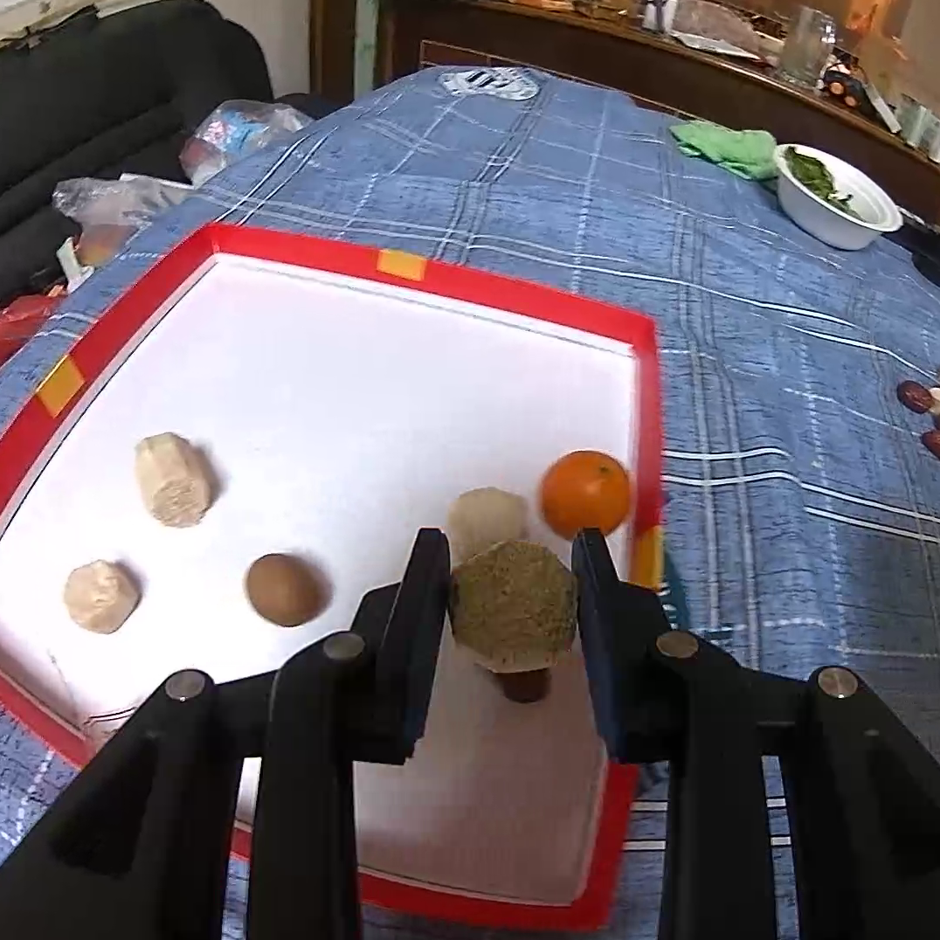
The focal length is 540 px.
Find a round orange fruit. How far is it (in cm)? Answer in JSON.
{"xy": [585, 489], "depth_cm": 17.7}
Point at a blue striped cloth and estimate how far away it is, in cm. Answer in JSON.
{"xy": [819, 536], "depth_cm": 20.9}
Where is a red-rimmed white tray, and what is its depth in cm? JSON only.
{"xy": [348, 386], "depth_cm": 22.5}
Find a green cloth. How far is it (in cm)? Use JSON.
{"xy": [745, 154], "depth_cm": 50.9}
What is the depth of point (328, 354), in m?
0.236
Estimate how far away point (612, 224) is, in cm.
34.6
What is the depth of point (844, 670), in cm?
6.4
